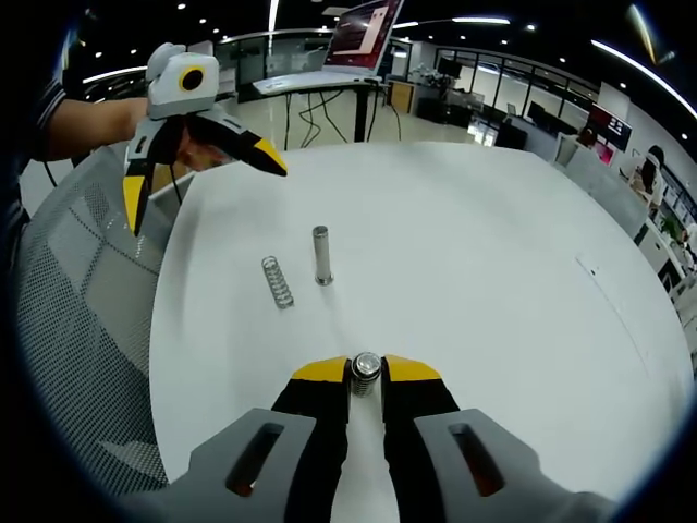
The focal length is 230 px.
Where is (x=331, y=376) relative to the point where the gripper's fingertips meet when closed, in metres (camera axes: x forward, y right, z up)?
(-0.038, -0.015, 0.012)

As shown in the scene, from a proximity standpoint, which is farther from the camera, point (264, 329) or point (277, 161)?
point (277, 161)

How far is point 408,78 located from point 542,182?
213.06 inches

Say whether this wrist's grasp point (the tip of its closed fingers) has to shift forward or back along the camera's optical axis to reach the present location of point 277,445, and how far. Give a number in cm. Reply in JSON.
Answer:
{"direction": "back", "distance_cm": 8.3}

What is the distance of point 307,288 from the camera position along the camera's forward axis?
0.20 metres

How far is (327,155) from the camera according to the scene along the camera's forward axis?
1.377 feet

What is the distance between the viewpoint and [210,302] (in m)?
0.18

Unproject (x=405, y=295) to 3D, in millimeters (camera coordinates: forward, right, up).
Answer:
(202, 43, -34)

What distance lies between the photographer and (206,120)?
17.2cm

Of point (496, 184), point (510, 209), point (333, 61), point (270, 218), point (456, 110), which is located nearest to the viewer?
point (270, 218)

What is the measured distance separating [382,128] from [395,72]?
246.5 cm

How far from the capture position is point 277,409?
6.2 centimetres

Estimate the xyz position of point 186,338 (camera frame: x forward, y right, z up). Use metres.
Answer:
(0.153, -0.149, -0.070)

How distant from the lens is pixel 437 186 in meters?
0.36

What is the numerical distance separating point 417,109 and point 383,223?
525.9cm

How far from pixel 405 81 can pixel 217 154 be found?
564.0 cm

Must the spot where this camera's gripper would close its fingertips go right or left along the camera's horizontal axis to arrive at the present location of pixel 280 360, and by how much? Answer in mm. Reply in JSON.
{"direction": "left", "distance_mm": 61}

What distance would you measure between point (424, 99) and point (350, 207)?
525.8 centimetres

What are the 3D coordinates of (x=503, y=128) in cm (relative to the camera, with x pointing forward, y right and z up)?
(344.9, 297.9, 264.5)

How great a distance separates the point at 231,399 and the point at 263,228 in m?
0.19

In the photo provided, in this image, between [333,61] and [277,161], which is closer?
[277,161]

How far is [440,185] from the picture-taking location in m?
0.36

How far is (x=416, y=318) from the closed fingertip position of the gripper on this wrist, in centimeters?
7.7

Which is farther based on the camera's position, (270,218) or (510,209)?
(510,209)

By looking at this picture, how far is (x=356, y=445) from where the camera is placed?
114 mm

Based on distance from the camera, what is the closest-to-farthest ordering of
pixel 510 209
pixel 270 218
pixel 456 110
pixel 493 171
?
1. pixel 270 218
2. pixel 510 209
3. pixel 493 171
4. pixel 456 110

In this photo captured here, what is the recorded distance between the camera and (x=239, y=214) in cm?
27.6
